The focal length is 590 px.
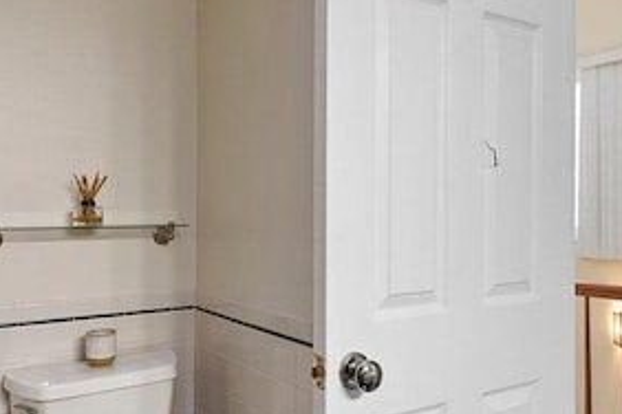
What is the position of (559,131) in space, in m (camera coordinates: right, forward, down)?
(0.55, 1.43, -0.17)

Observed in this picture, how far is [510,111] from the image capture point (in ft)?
4.34

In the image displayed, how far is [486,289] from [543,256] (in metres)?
0.21

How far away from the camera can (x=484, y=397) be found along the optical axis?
126 centimetres

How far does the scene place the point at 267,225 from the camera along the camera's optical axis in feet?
5.24

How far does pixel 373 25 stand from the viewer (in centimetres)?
109

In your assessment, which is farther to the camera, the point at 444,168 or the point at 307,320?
the point at 307,320

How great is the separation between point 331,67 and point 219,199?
888mm

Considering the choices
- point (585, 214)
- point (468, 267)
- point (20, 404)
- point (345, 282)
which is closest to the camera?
point (345, 282)

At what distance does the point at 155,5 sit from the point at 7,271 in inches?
37.8

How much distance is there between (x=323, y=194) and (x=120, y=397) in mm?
957

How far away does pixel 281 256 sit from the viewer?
154 cm

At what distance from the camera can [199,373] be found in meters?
1.90

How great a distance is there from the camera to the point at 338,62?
103cm

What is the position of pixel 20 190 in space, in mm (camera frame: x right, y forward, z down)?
(-837, 1612, -46)

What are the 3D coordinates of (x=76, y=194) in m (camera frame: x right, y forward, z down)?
(-0.71, 1.71, -0.03)

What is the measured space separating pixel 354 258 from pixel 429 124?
0.31 meters

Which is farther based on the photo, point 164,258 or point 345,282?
point 164,258

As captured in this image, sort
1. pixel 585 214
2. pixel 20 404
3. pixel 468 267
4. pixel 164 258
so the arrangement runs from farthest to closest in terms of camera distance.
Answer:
pixel 585 214
pixel 164 258
pixel 20 404
pixel 468 267

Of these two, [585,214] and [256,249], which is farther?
[585,214]

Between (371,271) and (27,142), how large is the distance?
1.13 metres

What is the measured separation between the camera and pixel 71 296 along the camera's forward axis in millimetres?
1691

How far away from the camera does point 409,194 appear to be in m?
1.13
